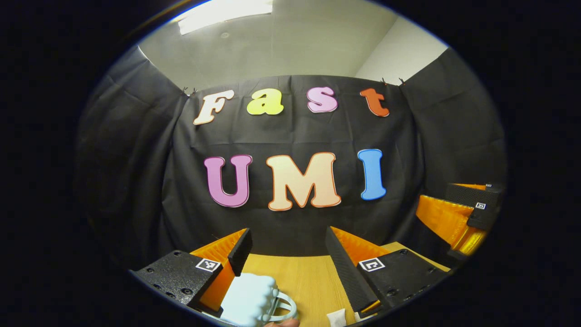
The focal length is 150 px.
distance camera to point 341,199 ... 68.2 cm
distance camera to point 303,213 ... 67.0 cm
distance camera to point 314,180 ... 68.9 cm
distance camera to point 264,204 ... 68.7 cm
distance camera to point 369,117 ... 76.9 cm
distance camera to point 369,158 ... 71.0 cm
